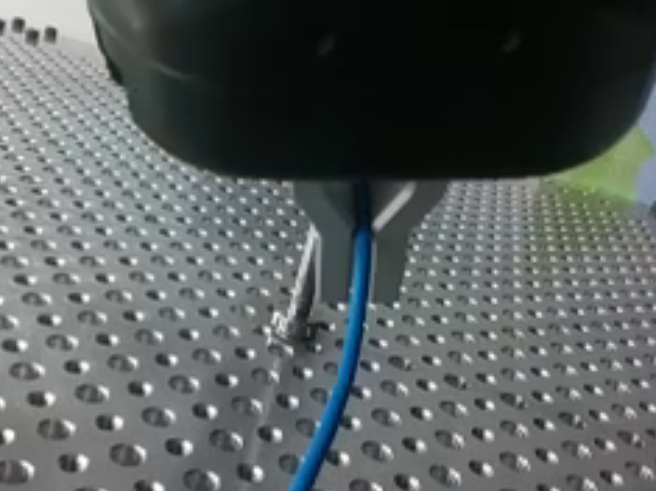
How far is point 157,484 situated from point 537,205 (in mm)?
419

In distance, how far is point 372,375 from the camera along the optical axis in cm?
28.8

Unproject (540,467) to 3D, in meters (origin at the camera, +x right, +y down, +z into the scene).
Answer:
(0.065, 0.068, 0.262)

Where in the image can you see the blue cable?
(333,397)

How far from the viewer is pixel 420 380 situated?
0.970 ft

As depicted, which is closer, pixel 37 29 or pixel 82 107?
pixel 82 107

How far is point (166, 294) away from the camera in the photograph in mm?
306

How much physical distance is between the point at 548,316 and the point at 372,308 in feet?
0.298

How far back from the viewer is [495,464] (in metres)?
0.257

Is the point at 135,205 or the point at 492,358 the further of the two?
the point at 135,205

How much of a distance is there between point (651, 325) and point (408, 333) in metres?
0.146

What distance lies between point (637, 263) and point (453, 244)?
128 millimetres

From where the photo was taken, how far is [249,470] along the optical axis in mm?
224

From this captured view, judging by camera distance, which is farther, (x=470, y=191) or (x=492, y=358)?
(x=470, y=191)

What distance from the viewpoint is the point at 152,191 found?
0.408m

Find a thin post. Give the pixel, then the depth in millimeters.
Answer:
[300, 299], 298 millimeters

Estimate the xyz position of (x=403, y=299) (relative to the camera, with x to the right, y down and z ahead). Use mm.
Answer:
(32, 23, 359)

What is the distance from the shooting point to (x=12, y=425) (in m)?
0.213

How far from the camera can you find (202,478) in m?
0.216
